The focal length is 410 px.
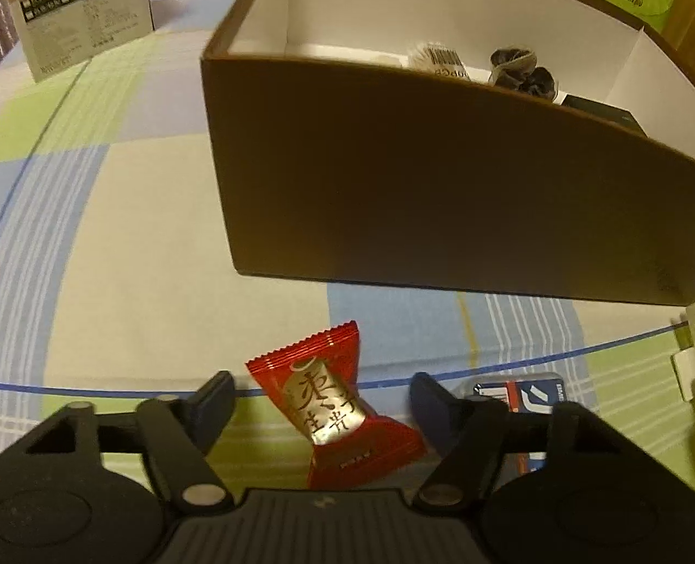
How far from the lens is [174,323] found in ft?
0.599

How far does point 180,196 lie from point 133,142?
0.226ft

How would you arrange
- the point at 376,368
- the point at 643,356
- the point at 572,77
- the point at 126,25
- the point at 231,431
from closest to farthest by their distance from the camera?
1. the point at 231,431
2. the point at 376,368
3. the point at 643,356
4. the point at 126,25
5. the point at 572,77

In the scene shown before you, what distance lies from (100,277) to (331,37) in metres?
0.275

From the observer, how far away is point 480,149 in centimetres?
12.5

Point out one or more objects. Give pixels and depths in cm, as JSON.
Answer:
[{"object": "gold label", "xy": [333, 412], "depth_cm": 15.1}]

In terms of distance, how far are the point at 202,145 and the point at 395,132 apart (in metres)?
0.170

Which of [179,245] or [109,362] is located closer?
[109,362]

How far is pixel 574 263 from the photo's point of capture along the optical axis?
0.184 meters

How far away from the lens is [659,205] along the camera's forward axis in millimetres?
139

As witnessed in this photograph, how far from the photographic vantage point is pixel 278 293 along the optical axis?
19.8cm

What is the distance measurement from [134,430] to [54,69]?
379mm

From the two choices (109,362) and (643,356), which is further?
(643,356)

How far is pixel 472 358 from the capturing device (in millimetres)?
194

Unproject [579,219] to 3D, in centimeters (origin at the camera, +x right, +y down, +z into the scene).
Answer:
(10.1, -2.7, 15.3)

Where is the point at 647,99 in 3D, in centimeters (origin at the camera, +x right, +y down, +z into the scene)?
(28.9, -17.1, 27.7)

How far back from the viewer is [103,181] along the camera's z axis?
21.9cm

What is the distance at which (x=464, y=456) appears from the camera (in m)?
0.073
